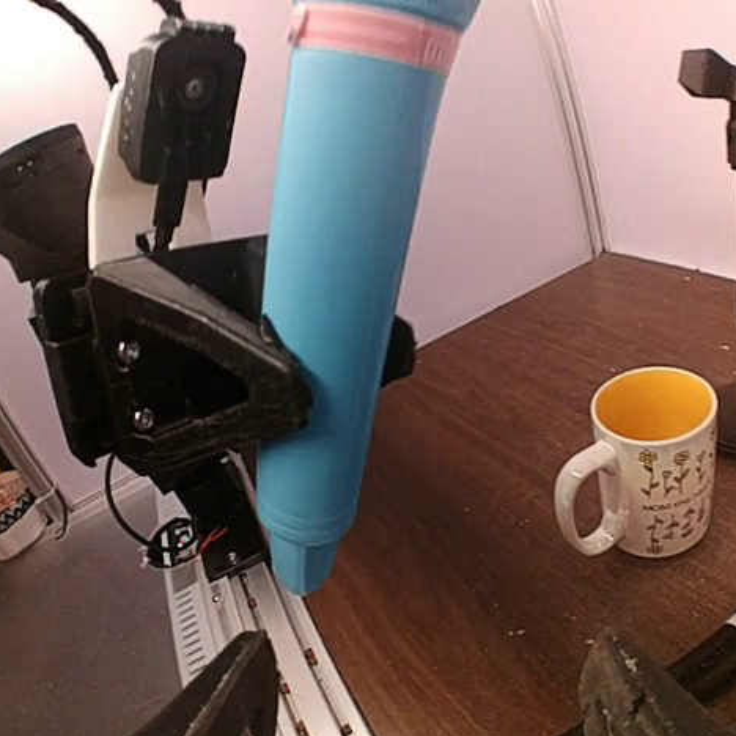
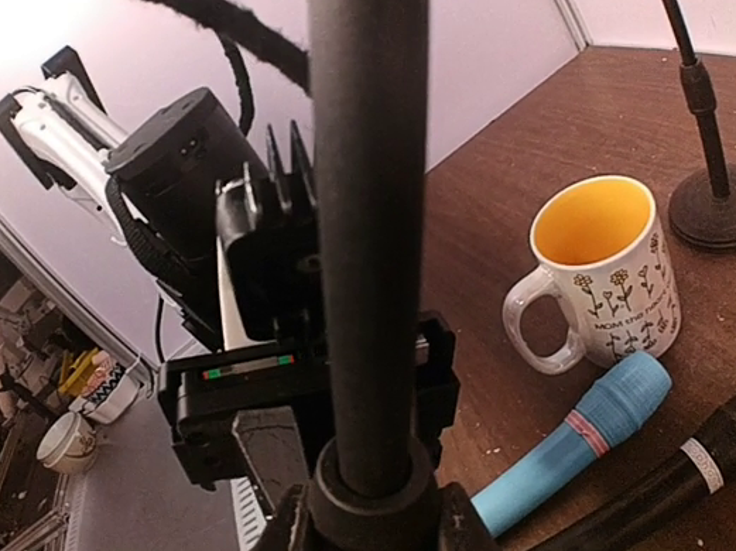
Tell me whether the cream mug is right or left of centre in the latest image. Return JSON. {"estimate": "right"}
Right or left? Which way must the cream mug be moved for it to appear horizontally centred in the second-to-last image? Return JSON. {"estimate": "left"}
